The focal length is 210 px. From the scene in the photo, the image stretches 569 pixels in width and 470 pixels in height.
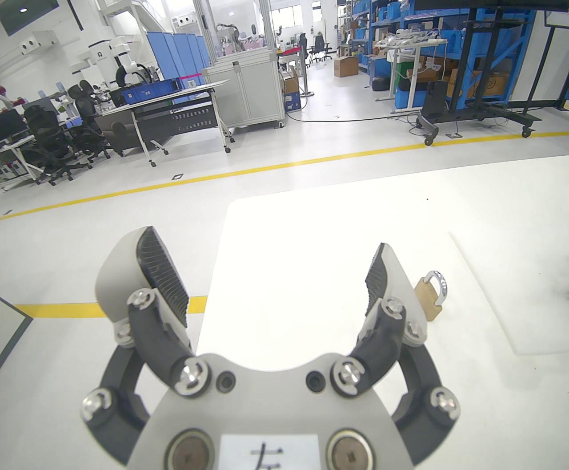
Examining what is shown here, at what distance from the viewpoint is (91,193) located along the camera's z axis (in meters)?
2.584

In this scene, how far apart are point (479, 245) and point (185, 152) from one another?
10.733ft

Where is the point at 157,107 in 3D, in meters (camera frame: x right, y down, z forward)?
(-1.426, -1.533, 2.462)

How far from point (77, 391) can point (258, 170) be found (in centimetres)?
205.2

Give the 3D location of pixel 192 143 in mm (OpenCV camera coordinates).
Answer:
(-1253, -1368, 3133)

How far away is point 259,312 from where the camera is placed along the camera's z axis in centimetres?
31.0

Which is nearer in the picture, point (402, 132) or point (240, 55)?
point (402, 132)

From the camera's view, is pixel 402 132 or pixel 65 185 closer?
pixel 402 132

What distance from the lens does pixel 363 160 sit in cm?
195.5

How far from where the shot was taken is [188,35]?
4.894 m

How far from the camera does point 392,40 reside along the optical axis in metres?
2.375

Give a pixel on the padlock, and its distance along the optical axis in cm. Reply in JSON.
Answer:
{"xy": [430, 297], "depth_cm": 25.3}

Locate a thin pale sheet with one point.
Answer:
[511, 289]

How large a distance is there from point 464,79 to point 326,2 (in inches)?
206.56

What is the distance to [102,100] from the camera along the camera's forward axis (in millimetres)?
2920

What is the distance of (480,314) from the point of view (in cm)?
25.0

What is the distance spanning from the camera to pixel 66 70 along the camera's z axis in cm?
379.8

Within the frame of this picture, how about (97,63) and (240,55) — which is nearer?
(240,55)

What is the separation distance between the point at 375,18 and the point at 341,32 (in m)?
1.243
